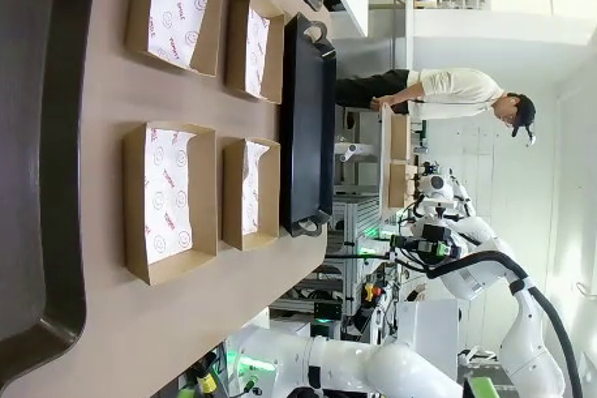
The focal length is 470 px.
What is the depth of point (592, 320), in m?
3.600
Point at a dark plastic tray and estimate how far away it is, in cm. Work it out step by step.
Pixel: (308, 110)
Edges: (305, 234), (309, 21)
Size in the image = √((309 - 305)² + (234 - 21)²) = 213 px
Physical size ≈ 40.9 cm
Distance from the camera = focal length × physical size / size in the image = 470 × 40.9 / 213 = 90.2 cm
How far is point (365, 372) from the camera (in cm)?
95.3
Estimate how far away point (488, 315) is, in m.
3.997
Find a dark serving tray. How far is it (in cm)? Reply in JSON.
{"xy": [12, 38], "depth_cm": 24.2}
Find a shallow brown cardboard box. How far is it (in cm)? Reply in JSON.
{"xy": [175, 266], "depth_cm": 45.8}
